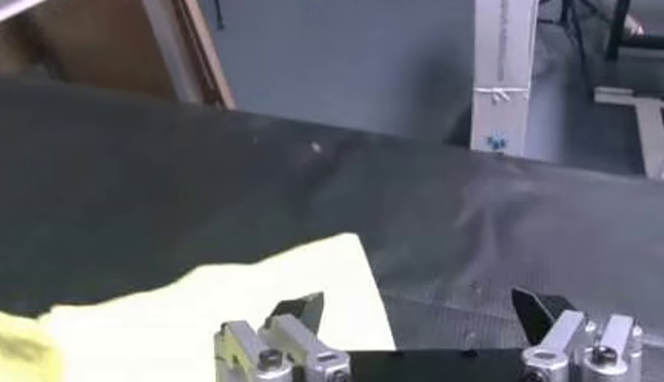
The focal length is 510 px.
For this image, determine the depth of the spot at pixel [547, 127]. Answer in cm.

Roughly 163.2cm.

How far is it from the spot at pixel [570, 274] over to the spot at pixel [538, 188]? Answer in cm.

Roughly 6.8cm.

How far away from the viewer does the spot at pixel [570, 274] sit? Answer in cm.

Roughly 26.0cm.

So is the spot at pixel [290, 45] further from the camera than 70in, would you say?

Yes.

